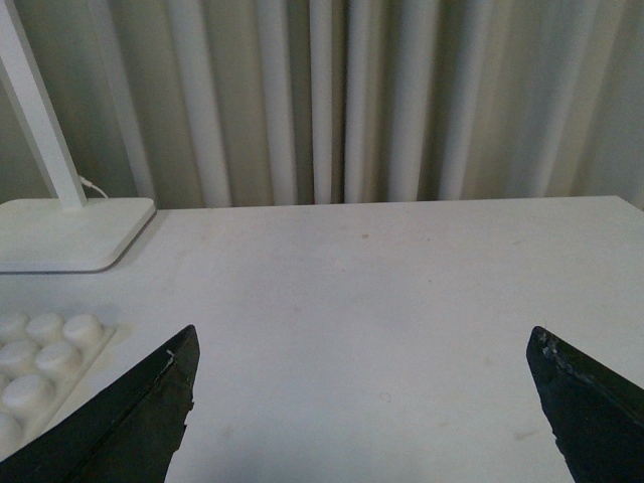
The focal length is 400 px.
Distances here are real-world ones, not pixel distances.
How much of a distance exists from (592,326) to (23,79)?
64.8 cm

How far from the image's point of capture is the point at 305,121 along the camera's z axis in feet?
1.908

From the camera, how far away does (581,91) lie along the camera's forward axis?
1.843ft

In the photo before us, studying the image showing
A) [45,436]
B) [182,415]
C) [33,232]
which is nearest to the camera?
[45,436]

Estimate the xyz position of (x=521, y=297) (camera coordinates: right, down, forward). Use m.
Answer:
(0.202, 0.052, 0.405)

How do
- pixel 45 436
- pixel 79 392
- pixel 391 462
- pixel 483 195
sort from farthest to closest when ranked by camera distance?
pixel 483 195 > pixel 79 392 > pixel 391 462 > pixel 45 436

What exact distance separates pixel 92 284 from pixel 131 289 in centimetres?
4.9

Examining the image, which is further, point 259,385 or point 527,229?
point 527,229

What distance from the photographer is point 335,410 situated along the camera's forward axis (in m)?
0.291

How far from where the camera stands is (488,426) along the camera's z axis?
0.912 feet

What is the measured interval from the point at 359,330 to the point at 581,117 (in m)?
0.497

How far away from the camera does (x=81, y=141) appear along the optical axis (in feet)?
1.976

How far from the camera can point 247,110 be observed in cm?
59.6

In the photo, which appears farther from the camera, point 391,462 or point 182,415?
point 391,462

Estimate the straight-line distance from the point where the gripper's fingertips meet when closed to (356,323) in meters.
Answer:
0.279

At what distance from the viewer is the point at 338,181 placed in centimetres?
62.0

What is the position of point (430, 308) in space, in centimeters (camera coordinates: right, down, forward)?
(10.5, 6.1, 39.2)

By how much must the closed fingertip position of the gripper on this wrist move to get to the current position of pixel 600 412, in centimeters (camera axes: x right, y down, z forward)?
(4.6, 0.9, -2.4)

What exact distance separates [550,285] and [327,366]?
0.864ft

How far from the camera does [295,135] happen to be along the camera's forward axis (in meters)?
0.591

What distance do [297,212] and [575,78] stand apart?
1.391 feet

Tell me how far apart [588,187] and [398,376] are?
0.562m

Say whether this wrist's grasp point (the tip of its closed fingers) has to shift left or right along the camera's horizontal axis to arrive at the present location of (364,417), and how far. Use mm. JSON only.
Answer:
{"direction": "right", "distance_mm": 22}

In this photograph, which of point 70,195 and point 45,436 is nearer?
point 45,436

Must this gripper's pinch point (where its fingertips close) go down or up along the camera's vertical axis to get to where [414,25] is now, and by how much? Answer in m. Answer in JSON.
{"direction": "up", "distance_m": 0.296}

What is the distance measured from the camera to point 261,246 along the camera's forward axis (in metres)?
0.502

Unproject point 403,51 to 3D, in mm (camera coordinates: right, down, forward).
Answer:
(105, -253, 517)
